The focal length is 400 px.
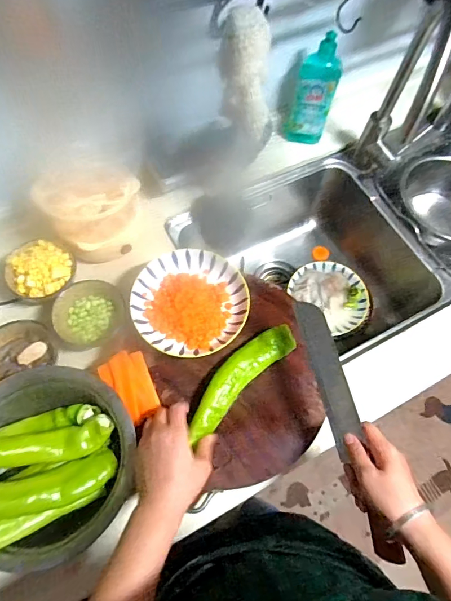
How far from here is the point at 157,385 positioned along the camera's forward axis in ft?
1.884

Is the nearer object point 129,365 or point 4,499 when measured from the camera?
point 4,499

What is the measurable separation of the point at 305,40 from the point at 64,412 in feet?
2.434

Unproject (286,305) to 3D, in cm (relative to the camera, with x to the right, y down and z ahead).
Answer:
(9.4, 0.7, 62.4)

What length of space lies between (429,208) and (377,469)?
64.7 centimetres

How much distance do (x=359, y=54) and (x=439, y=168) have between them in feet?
0.925

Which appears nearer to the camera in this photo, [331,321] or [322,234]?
[331,321]

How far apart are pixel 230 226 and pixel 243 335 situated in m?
0.318

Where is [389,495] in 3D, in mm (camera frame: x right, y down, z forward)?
(175, 209, 430)

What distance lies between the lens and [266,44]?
46.6 cm

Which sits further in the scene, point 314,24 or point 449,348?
point 449,348

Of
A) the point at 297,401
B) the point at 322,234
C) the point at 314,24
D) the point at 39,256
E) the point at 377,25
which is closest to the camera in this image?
the point at 297,401

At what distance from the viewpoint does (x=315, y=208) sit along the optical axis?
0.926m

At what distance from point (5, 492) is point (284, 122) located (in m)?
0.777

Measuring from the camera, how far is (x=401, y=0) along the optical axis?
742 millimetres

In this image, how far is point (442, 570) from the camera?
0.388 metres

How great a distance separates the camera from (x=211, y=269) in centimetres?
64.0

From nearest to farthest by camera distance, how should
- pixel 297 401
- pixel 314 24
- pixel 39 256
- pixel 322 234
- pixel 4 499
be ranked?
pixel 4 499, pixel 297 401, pixel 39 256, pixel 314 24, pixel 322 234

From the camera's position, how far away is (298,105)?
0.763 m

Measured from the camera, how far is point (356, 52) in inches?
31.12

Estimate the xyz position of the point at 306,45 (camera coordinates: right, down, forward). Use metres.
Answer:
(0.146, -0.460, 0.724)

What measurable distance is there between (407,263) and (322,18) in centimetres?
47.4

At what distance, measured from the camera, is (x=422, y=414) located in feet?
4.514
